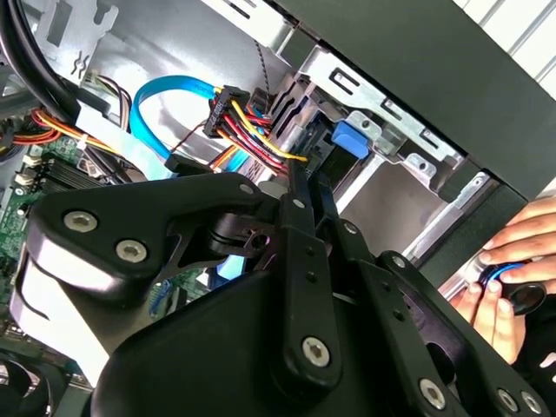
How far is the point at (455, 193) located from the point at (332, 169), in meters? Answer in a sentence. Measured point to point, the point at (455, 193) and the point at (332, 169) are 0.057 meters apart.
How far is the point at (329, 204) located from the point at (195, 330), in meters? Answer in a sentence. Measured point to point, the point at (329, 204) and the point at (195, 330) are 0.083 meters apart.
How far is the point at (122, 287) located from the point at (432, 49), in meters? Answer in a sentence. Measured point to point, the point at (122, 287) and the point at (432, 49) are 0.127 meters apart.
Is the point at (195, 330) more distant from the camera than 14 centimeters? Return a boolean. False
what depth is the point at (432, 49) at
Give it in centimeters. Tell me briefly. The depth of the point at (432, 49) is 12.4 centimeters.
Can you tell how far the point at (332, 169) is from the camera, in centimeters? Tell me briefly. The depth of the point at (332, 169) is 16.4 centimeters.
